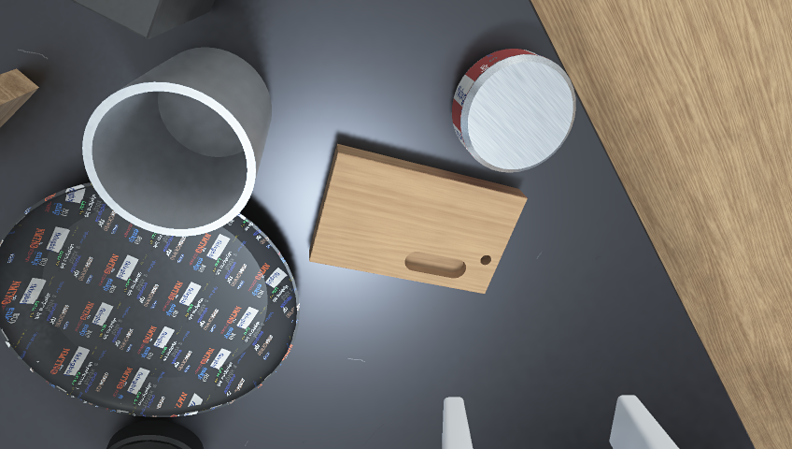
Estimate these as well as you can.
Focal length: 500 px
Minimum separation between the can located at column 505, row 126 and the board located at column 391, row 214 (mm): 19 mm
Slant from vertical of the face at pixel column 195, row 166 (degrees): 1°
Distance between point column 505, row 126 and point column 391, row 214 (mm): 108 mm
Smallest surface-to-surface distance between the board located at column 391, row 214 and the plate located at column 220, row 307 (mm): 16 mm
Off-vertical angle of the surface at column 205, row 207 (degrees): 0°
